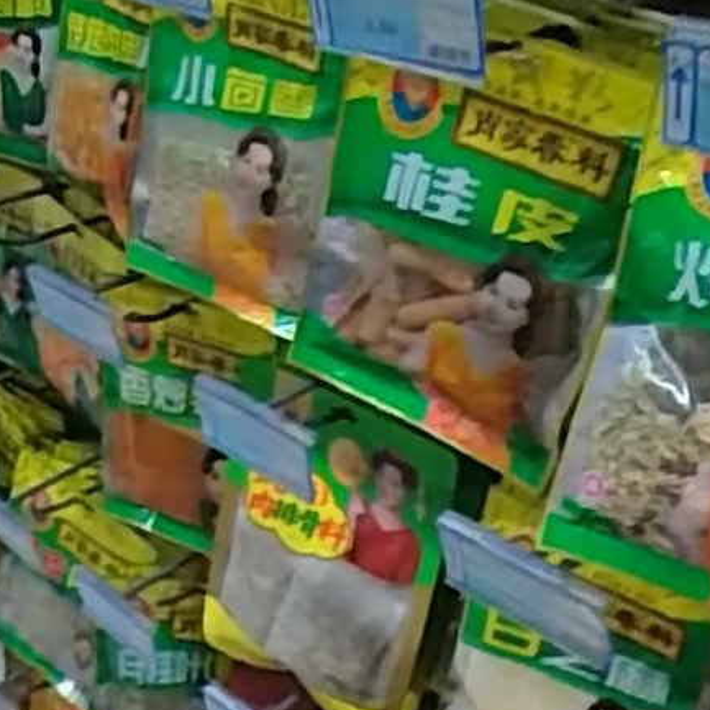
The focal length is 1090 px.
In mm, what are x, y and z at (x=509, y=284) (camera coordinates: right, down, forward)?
(69, -32, 499)

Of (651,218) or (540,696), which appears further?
(540,696)

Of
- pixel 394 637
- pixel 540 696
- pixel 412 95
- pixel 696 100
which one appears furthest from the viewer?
pixel 394 637

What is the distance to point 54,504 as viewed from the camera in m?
0.89

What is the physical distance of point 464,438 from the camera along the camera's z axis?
55.2 centimetres

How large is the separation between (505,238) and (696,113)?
0.503 ft

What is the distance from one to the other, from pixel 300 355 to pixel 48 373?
0.45 meters

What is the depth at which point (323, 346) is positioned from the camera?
0.58m

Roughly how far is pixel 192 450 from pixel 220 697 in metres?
0.17

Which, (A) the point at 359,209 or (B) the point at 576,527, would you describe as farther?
(A) the point at 359,209

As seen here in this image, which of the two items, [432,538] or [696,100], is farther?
[432,538]

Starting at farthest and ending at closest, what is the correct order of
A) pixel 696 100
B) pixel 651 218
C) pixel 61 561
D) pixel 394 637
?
1. pixel 61 561
2. pixel 394 637
3. pixel 651 218
4. pixel 696 100

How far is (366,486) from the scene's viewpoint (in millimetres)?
635

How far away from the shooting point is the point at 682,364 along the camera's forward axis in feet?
1.39

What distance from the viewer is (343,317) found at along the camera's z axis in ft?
1.86

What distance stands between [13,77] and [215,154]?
24.0 centimetres

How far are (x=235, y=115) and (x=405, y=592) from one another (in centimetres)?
28.9

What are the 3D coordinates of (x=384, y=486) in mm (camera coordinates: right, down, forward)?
(16, 74, 628)

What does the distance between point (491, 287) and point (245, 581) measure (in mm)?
285

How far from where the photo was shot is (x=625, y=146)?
0.46m

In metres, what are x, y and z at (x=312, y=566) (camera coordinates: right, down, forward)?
(-0.026, 0.127, 0.666)

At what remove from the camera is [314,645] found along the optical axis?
0.66 metres

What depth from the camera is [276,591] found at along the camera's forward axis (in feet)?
2.21
